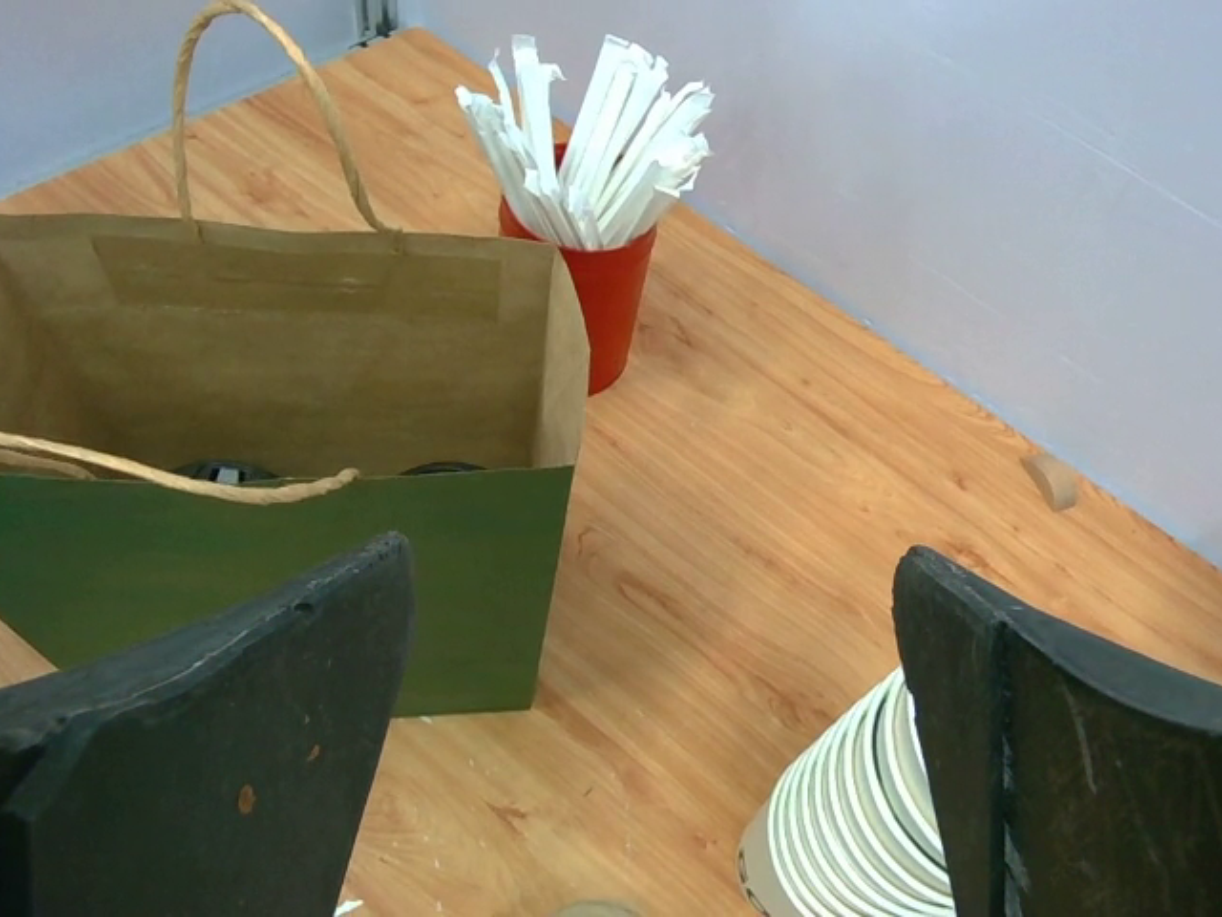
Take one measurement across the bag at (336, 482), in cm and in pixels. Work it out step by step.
Actual size ~ 27.4 cm
Endpoints: (7, 216), (540, 647)
Apparent size = sqrt((540 - 7)**2 + (647 - 216)**2) = 685 px
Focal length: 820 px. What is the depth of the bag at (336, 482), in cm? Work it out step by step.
Distance from the camera = focal length * actual size / apparent size = 820 * 27.4 / 685 = 32.8 cm
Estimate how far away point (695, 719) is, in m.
0.52
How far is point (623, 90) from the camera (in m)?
0.53
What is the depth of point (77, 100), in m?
0.68
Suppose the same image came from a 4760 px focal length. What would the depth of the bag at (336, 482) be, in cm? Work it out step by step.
Distance from the camera = focal length * actual size / apparent size = 4760 * 27.4 / 685 = 190.4 cm
